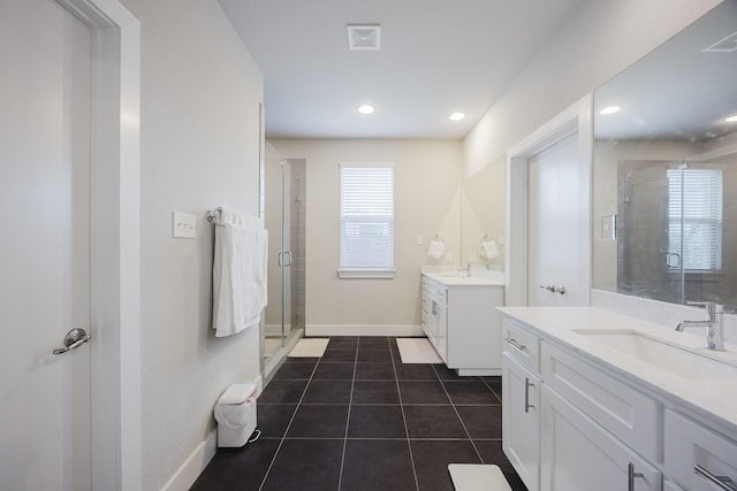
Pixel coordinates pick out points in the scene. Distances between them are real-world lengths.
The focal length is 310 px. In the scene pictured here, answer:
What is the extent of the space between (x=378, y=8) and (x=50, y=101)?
1687 millimetres

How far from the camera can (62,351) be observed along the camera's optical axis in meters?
0.97

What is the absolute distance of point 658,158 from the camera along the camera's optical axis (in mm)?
1335

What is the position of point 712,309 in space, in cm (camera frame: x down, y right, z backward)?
(21, 114, -103)

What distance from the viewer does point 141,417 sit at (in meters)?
1.21

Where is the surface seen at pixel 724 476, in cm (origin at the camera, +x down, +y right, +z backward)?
(47, 73, -64)

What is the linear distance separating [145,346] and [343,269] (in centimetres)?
298

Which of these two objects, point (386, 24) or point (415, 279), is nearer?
point (386, 24)

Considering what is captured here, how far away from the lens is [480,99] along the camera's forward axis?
3037mm

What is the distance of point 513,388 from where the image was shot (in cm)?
156

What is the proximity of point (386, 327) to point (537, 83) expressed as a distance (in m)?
3.12

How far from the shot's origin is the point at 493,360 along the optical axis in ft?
9.45

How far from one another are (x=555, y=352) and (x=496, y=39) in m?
2.06

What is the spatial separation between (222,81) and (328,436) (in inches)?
90.3

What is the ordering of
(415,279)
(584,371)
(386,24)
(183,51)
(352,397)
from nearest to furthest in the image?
1. (584,371)
2. (183,51)
3. (386,24)
4. (352,397)
5. (415,279)

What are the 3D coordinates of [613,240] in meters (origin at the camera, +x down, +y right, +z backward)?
(-0.02, 1.25, -1.60)

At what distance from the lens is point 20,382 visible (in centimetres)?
87

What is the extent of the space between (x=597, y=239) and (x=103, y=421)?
7.71 ft

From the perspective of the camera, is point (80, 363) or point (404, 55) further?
point (404, 55)

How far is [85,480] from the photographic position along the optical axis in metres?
1.07

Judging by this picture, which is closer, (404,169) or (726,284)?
(726,284)

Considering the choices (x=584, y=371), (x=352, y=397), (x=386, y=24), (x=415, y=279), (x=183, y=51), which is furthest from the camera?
(x=415, y=279)

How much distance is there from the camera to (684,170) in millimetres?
1219
